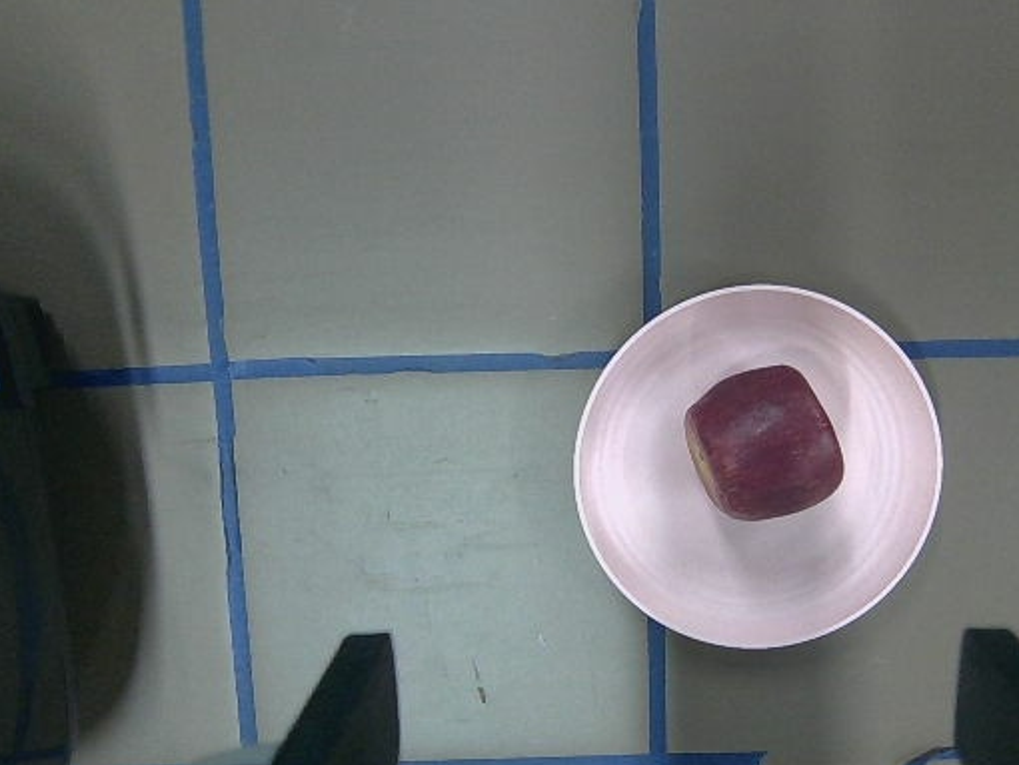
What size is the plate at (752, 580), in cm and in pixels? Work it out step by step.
Actual size: about 19.6 cm
Edge pixels: (574, 466), (942, 466)
Apparent size = 942 - 574 = 368 px
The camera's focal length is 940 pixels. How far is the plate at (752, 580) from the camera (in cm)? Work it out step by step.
Distance from the camera = focal length * actual size / apparent size = 940 * 19.6 / 368 = 50.1 cm
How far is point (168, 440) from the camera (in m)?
0.517
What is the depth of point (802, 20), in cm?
49.0
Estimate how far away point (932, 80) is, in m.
0.495
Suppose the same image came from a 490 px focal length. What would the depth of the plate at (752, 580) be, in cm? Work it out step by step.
Distance from the camera = focal length * actual size / apparent size = 490 * 19.6 / 368 = 26.1 cm
